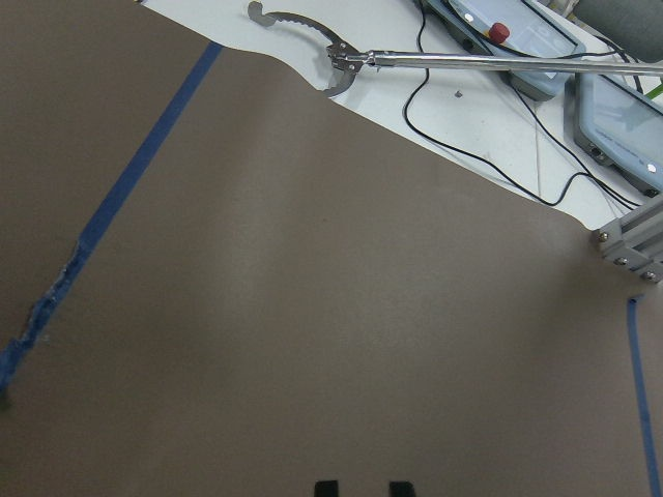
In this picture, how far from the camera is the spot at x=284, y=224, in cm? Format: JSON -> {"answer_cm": 31.1}
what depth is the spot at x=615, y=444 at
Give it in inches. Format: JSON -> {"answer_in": 13.0}
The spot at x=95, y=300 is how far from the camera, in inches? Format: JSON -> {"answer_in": 9.5}
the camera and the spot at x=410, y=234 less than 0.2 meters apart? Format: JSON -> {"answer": false}
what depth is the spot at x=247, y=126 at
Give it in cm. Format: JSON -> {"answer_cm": 33.8}
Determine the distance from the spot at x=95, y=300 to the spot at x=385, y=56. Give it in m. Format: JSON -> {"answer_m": 0.465}
